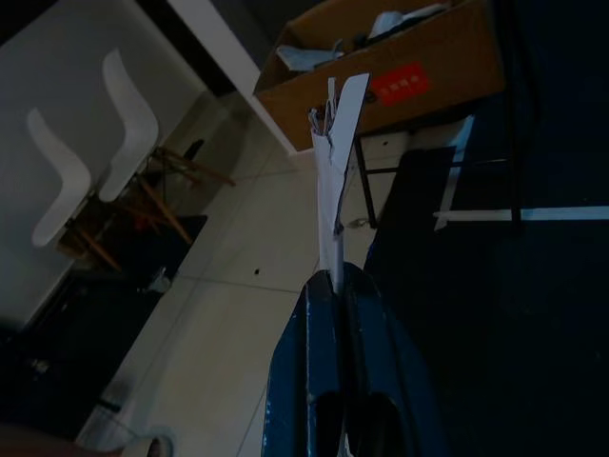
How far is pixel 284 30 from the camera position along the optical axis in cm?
99.9

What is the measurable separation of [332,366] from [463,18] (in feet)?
2.431

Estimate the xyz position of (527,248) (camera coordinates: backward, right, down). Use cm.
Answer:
(-92.5, 53.2, 6.1)

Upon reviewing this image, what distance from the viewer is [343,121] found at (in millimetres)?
94

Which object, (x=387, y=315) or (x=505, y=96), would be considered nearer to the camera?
(x=387, y=315)

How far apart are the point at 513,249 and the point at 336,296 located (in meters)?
0.996

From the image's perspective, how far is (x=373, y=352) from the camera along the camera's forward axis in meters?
0.073

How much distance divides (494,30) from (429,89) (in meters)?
0.146

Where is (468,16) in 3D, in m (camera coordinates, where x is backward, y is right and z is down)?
(-0.649, 0.274, -0.347)

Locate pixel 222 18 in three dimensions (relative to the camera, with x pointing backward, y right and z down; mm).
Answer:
(-1218, -266, -646)

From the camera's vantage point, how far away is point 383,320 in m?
0.079

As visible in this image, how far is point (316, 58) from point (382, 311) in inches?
37.34

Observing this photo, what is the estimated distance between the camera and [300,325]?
7.3 cm

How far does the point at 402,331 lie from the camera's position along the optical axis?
3.13 inches

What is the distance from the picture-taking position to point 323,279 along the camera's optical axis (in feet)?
0.284

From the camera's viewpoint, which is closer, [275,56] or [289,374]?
[289,374]

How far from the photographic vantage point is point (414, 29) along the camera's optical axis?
26.81 inches

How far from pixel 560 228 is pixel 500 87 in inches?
15.76

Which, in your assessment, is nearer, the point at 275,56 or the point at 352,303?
the point at 352,303

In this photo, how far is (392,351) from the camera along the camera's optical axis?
0.073m

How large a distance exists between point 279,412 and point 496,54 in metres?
0.789
